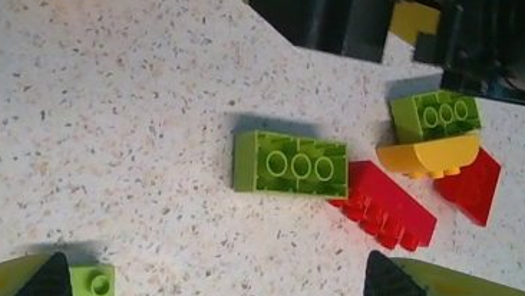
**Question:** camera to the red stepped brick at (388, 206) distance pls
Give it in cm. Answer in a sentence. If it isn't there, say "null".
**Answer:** I'd say 31.4 cm.

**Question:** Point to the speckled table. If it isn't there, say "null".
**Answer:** (39, 95)

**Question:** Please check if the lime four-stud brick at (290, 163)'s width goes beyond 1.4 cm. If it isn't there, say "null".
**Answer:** Yes.

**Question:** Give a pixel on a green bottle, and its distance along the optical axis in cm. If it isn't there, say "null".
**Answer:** null

